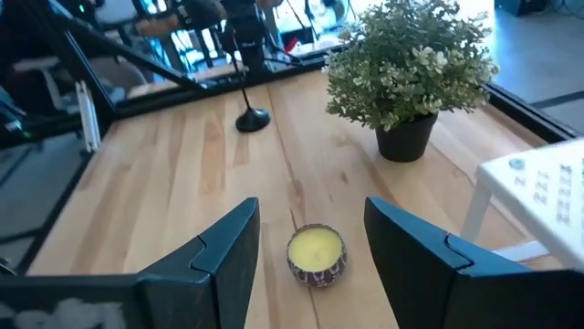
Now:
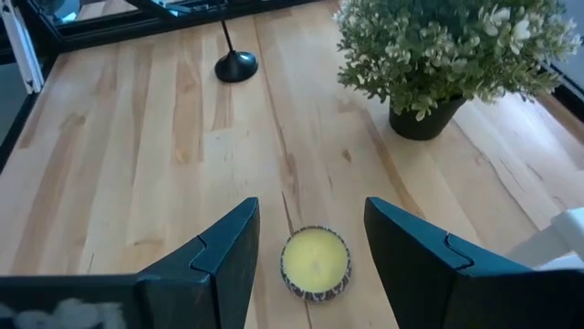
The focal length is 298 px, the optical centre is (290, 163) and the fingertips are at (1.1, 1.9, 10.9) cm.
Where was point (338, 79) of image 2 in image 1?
[326, 110]
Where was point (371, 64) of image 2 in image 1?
[350, 97]
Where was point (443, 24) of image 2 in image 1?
[392, 61]
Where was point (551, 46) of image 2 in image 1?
[474, 70]
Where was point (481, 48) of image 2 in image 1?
[421, 75]
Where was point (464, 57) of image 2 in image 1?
[412, 82]
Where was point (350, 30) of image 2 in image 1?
[333, 77]
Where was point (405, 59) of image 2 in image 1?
[367, 86]
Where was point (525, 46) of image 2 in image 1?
[454, 71]
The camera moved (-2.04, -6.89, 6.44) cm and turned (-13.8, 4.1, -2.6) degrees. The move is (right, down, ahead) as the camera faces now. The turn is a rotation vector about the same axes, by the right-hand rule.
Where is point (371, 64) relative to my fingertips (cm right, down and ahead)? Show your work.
In image 1: (350, 97)
Lens distortion: small
Without the rotation = (350, 97) rotated by (13.8, -4.1, 2.6) degrees = (337, 20)
Disparity in y = 20 - 64 = -44 px
Pixels from centre = 20 - 163 = -143 px
Depth = (focal length × move down - pixels from centre × move ahead) / disparity = (298 × (-6.89) - (-143) × 6.44) / (-44) = (-2053.22 - (-920.92)) / (-44) = -1132.3 / (-44) = 25.7 cm
Right of the camera = (x - centre x) × depth / focal length = (371 - 290) × 25.7 / 298 = 7.0 cm
Down from the camera = (y - centre y) × depth / focal length = (64 - 163) × 25.7 / 298 = -8.5 cm
From the fingertips = (right, down, depth) - fingertips = (7.0, -8.5, 25.7) - (1.1, 1.9, 10.9) = (5.9, -10.4, 14.8) cm
Between the fingers? no
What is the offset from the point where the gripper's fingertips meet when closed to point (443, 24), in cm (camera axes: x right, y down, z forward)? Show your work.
In image 1: (392, 61)
Lens distortion: small
Without the rotation = (392, 61) rotated by (13.8, -4.1, 2.6) degrees = (386, -19)
Disparity in x = 386 - 443 = -57 px
Pixels from centre = 386 - 290 = 96 px
Depth = (focal length × move right - pixels from centre × move ahead) / disparity = (298 × (-2.04) - 96 × 6.44) / (-57) = (-607.92 - 618.24) / (-57) = -1226.16 / (-57) = 21.5 cm
Right of the camera ≈ 11.2 cm
Down from the camera ≈ -10.2 cm
From the fingertips = (right, down, depth) - fingertips = (11.2, -10.2, 21.5) - (1.1, 1.9, 10.9) = (10.1, -12.1, 10.6) cm
Between the fingers? no
